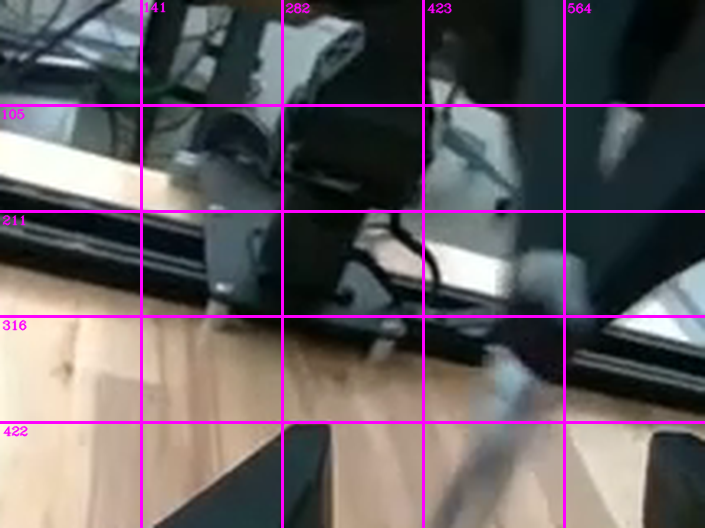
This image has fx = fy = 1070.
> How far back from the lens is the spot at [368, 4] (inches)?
9 inches
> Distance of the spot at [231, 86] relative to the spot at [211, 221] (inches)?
38 inches
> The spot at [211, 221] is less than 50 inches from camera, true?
Yep
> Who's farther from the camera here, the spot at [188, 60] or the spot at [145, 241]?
The spot at [188, 60]
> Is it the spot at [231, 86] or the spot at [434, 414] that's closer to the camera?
The spot at [434, 414]
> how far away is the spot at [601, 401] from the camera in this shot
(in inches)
29 inches
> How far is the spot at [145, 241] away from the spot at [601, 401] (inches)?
13 inches
